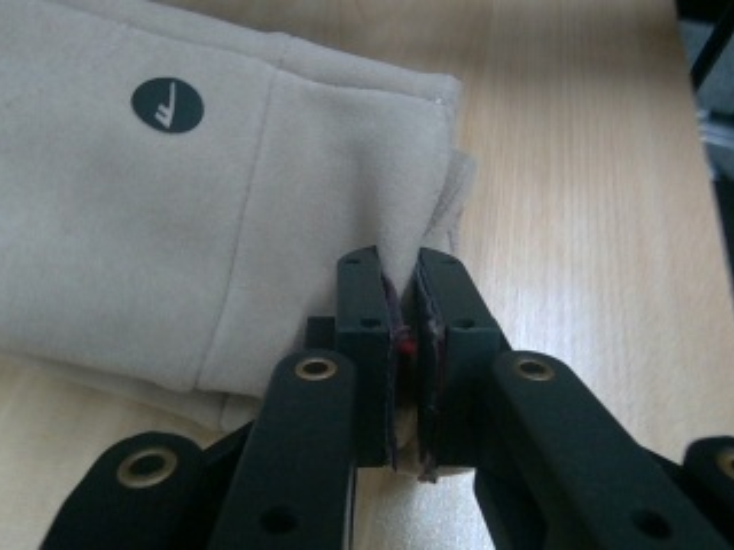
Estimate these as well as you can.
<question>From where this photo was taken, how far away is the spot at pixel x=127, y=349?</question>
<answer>3.9 in.</answer>
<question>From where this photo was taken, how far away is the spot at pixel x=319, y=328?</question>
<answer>3.6 in.</answer>
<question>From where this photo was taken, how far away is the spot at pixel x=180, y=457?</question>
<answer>2.3 in.</answer>
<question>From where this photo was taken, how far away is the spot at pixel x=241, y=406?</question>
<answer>4.0 in.</answer>
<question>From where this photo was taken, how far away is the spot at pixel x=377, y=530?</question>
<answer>4.3 in.</answer>
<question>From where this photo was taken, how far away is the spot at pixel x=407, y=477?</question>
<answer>4.5 in.</answer>
